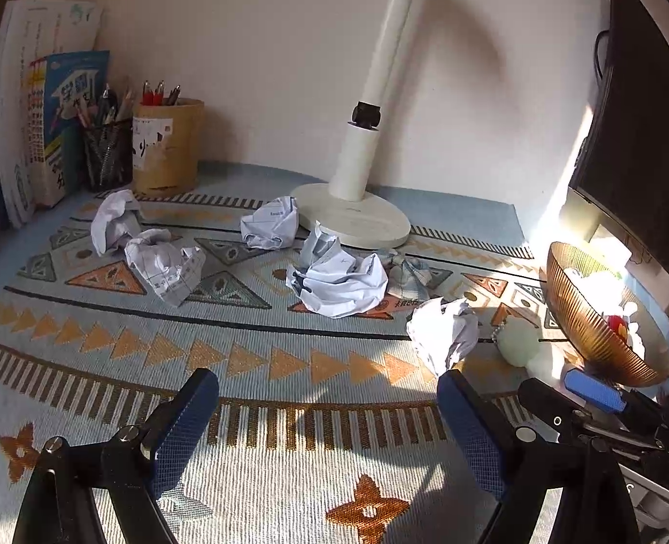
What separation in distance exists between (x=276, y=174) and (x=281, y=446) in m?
0.376

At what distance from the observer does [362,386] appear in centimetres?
18.1

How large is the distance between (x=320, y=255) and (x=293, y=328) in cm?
5.5

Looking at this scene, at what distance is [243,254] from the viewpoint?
0.266 meters

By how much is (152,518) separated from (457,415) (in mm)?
95

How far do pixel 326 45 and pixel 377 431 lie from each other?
1.453 feet

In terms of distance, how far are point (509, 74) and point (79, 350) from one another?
2.074 feet

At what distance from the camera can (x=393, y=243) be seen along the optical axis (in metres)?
0.328

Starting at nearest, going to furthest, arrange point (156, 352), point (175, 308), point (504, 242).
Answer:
point (156, 352) → point (175, 308) → point (504, 242)

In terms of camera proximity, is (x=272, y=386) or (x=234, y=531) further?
(x=272, y=386)

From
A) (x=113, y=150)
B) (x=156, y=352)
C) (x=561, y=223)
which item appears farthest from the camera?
(x=561, y=223)

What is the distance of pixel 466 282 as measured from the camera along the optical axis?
0.323m

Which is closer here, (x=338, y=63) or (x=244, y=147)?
(x=338, y=63)

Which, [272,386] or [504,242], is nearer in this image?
[272,386]

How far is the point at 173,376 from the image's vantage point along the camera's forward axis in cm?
15.1

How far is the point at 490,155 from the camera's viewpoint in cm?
43.8

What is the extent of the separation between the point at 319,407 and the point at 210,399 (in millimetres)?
81

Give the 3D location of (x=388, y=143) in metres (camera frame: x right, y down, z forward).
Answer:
(0.084, -0.197, 0.421)

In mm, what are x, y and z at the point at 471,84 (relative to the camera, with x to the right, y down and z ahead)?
(215, -297, 363)

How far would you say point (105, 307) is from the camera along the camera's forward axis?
0.172 m

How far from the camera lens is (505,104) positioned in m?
0.381

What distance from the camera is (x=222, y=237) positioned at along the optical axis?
281 mm

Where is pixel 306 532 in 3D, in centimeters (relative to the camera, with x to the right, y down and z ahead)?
(-1.2, 12.1, 9.9)
